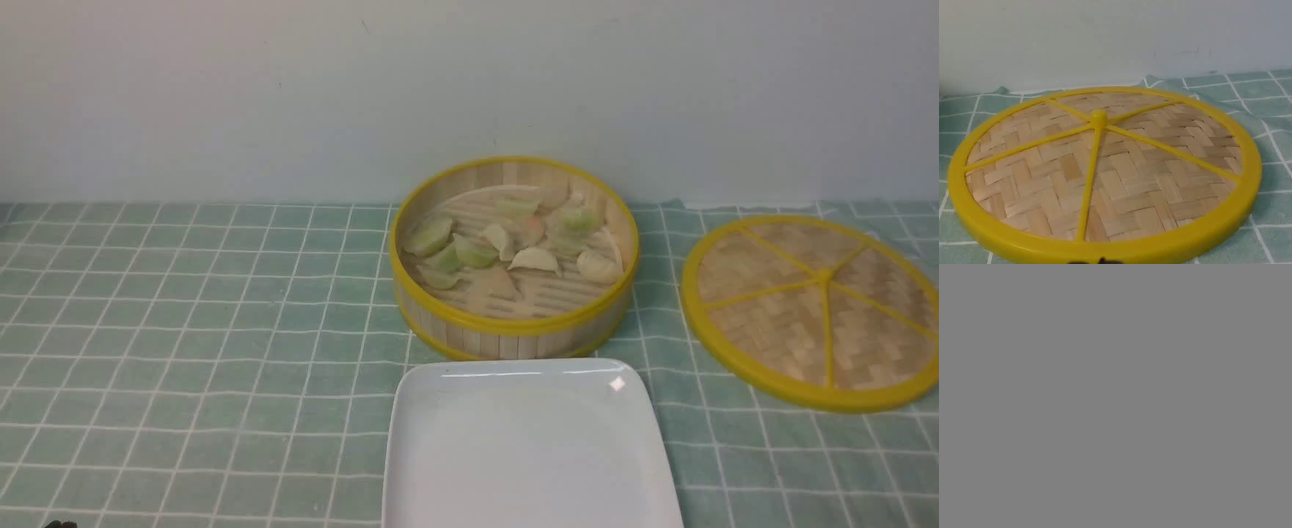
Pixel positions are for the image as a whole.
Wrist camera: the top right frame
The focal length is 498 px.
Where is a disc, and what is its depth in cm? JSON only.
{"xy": [1045, 183], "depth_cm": 36.9}
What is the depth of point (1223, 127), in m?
0.42
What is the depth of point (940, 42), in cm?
53.6
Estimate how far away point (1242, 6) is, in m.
0.52
